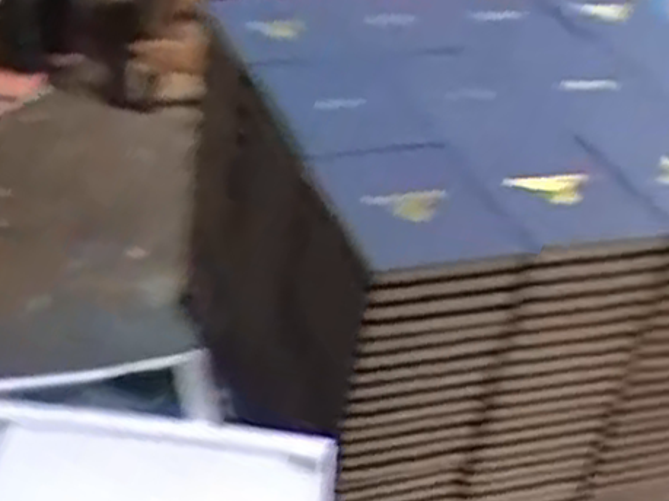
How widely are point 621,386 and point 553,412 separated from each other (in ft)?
0.26

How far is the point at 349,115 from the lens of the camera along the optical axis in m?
1.31

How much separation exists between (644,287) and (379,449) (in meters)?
0.31

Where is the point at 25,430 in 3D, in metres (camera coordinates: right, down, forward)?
(-0.146, 0.085, 0.507)

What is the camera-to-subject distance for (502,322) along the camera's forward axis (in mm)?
1070

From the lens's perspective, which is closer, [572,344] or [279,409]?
[572,344]

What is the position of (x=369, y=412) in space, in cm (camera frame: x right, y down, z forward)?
(3.5, 16.5, 111.8)

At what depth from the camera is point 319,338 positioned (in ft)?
4.11

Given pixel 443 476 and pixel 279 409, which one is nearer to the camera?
pixel 443 476

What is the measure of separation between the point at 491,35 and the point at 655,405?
0.49m

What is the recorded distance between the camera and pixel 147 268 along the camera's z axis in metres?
2.14

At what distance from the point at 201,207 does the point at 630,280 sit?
433 millimetres

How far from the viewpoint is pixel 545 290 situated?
105.5cm

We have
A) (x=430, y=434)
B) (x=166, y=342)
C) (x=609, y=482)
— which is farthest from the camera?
(x=166, y=342)

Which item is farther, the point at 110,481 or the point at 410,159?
the point at 410,159

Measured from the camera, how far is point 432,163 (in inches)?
50.68

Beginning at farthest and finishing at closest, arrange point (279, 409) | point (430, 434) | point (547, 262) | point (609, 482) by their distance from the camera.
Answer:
1. point (279, 409)
2. point (609, 482)
3. point (430, 434)
4. point (547, 262)

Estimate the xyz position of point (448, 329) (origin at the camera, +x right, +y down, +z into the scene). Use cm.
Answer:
(10.7, 7.6, 105.9)

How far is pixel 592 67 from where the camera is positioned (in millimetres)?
1340

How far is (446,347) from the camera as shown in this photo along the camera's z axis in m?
1.07

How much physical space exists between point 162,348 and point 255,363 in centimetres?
50.0

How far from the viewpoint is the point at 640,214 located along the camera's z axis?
118.3cm

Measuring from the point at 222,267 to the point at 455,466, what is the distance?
0.34 meters
